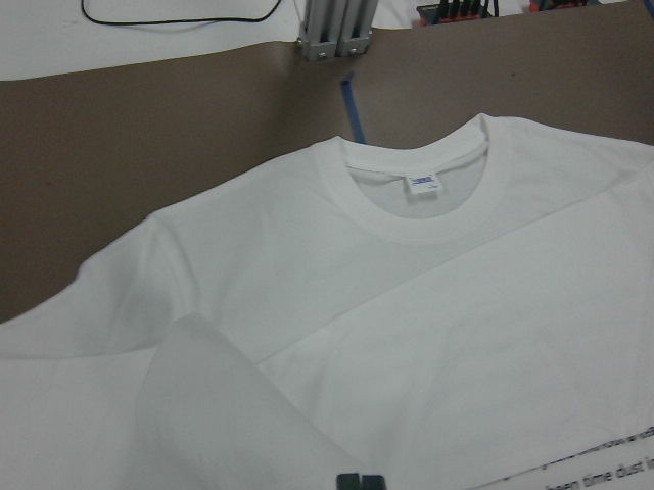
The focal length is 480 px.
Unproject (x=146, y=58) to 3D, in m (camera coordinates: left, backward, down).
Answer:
(0.223, -0.584, -0.233)

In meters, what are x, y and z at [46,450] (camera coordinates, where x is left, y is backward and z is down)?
(0.198, -0.333, 0.143)

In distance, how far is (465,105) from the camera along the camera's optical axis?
48.7cm

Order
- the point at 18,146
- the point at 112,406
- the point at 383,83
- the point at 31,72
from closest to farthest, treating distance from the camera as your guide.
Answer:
the point at 112,406 → the point at 18,146 → the point at 383,83 → the point at 31,72

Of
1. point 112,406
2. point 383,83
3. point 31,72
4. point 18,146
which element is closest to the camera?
point 112,406

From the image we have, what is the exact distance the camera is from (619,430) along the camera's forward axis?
0.385 meters

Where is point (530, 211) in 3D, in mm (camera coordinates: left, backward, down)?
(-193, -451, -34)

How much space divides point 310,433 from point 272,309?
18.0 cm

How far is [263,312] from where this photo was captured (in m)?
0.385

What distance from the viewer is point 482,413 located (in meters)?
0.377

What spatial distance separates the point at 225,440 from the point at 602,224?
404 mm

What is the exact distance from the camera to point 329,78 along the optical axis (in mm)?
478

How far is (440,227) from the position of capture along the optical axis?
434 mm

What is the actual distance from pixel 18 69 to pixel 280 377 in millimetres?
487

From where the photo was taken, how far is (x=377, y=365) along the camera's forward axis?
0.382 m

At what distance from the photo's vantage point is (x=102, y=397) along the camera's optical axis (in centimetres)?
35.0

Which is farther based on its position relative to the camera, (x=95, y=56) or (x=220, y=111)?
(x=95, y=56)

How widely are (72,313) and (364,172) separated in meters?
0.273

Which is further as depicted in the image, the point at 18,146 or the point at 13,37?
the point at 13,37

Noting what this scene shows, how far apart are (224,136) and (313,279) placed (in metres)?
0.160

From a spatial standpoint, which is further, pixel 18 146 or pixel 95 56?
pixel 95 56

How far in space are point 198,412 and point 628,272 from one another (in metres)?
0.402

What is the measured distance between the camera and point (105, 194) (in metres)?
0.407
